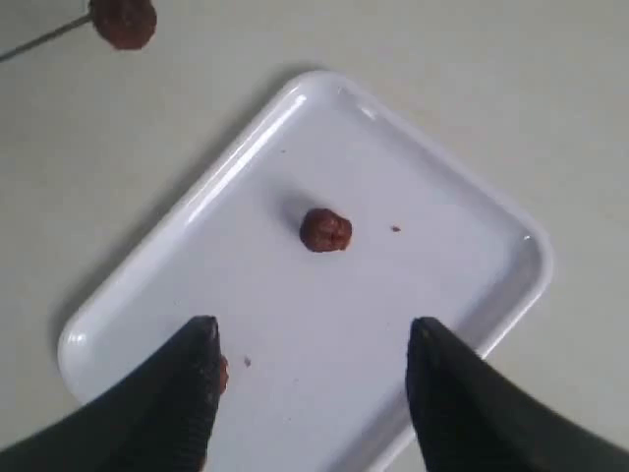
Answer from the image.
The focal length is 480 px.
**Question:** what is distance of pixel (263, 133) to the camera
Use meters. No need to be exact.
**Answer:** 0.31

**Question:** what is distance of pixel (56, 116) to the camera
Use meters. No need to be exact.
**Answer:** 0.36

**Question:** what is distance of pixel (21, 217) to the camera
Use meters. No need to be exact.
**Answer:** 0.35

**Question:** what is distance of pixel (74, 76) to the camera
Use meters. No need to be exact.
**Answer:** 0.36

